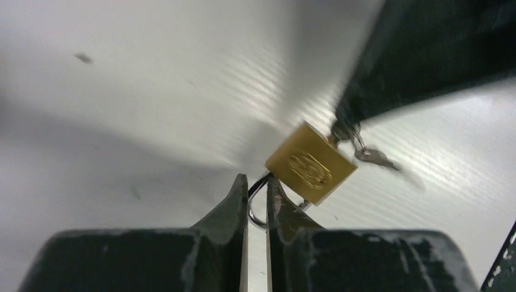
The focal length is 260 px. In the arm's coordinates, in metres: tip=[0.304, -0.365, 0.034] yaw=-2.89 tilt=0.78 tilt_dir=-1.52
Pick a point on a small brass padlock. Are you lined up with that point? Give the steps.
Small brass padlock: at (306, 163)
Where the gripper would land if lowered vertically: (252, 171)
Offset right in the picture: about 0.020 m
Offset up in the picture: about 0.012 m
Picture right, in the arm's axes = (cos(yaw), sin(yaw)) = (cos(-2.89), sin(-2.89)) = (-0.969, -0.249)
Picture up, in the arm's axes = (-sin(yaw), cos(yaw)) = (0.249, -0.969)
Move = offset right * picture right + offset up * picture up = 0.020 * (-0.969, -0.249) + 0.012 * (0.249, -0.969) = (-0.016, -0.017) m
New position = tip + move = (0.304, -0.365) + (-0.016, -0.017) = (0.288, -0.382) m
Length of the move = sqrt((-0.016)^2 + (-0.017)^2) = 0.023 m
Lined up (within 0.02 m)? 0.023 >= 0.02, so no
